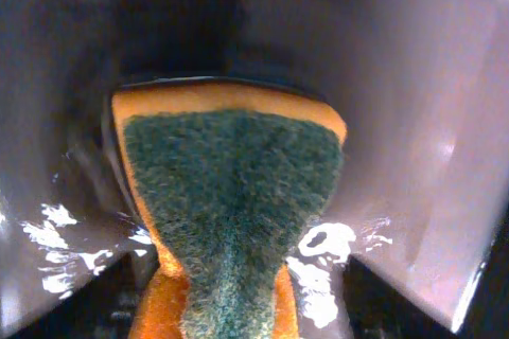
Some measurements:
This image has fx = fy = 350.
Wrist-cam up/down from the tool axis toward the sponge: up
